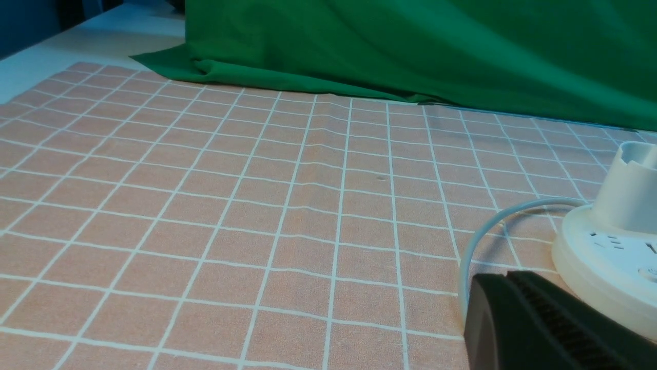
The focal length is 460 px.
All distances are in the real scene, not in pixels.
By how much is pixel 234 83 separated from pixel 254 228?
33.2 centimetres

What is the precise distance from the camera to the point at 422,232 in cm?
40.1

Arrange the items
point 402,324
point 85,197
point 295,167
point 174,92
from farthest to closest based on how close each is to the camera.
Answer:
point 174,92 > point 295,167 > point 85,197 > point 402,324

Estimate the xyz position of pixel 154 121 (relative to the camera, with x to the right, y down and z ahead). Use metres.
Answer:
(-0.204, -0.081, 0.538)

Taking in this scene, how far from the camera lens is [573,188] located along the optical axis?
0.490m

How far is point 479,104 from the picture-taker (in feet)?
2.135

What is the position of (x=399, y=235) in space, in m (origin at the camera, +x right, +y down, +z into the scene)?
(0.059, 0.038, 0.394)

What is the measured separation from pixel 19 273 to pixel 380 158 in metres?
0.342

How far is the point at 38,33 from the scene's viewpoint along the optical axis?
35.38 inches

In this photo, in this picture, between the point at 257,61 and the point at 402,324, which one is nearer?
the point at 402,324

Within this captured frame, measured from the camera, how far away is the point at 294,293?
0.327 metres

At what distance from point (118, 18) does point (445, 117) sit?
0.667 metres

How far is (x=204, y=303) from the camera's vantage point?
0.313 m

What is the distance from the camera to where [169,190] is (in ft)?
1.385

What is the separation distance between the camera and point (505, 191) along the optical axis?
47.0 cm

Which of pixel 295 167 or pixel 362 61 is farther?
pixel 362 61

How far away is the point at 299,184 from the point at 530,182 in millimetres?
245

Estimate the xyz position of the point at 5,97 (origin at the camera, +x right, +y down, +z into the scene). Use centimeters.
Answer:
(-38.8, -11.1, 55.5)

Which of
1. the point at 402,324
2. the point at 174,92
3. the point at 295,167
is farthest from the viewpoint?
the point at 174,92

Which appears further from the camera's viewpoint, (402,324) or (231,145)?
(231,145)

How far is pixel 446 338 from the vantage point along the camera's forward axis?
305 millimetres

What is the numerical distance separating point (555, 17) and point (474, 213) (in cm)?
32.0

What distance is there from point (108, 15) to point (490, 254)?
0.870 meters
